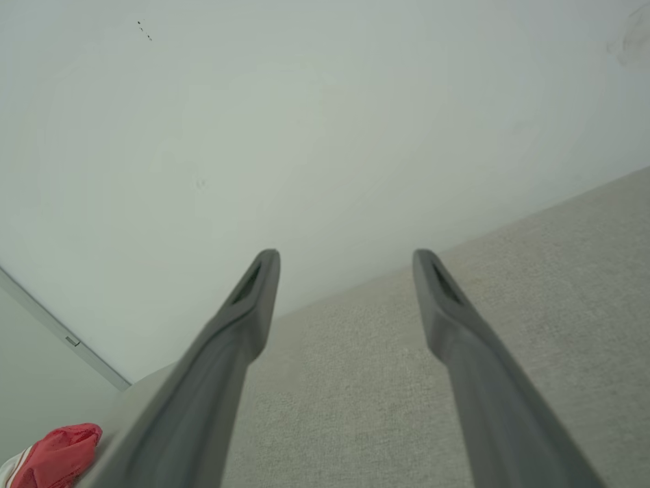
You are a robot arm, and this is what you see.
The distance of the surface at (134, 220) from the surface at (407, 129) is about 596 millimeters.
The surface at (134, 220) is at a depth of 736 millimeters.
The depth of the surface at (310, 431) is 304 millimeters.
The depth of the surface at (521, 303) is 291 millimeters.
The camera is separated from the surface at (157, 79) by 592 millimeters.
